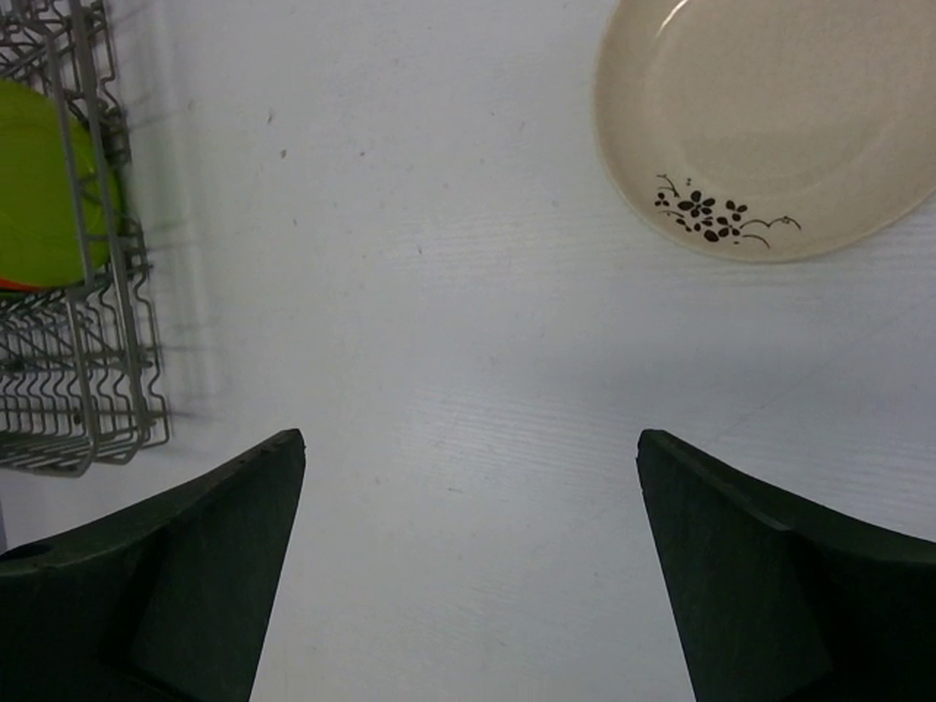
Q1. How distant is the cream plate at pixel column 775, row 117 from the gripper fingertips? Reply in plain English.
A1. Straight-line range from the fingertips to the cream plate at pixel column 775, row 117: 19.5 centimeters.

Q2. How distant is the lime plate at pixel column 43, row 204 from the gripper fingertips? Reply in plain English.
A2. Straight-line range from the fingertips to the lime plate at pixel column 43, row 204: 44.1 centimeters.

